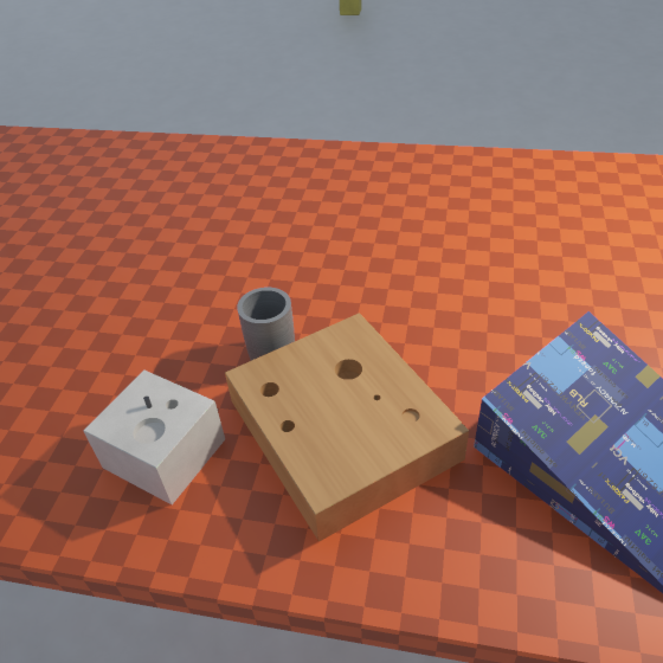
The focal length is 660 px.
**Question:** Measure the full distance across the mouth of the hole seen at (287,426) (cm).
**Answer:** 1

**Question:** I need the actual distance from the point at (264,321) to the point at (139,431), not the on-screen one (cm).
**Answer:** 13

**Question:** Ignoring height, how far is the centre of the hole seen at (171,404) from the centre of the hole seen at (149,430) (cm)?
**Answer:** 3

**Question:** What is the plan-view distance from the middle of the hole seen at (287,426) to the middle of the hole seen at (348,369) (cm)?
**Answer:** 7

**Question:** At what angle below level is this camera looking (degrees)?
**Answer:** 44

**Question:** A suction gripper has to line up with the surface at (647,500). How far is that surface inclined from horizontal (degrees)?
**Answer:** 18

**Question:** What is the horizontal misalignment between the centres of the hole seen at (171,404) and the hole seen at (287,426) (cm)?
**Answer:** 9

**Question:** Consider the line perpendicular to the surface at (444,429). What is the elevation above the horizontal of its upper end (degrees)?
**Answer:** 90

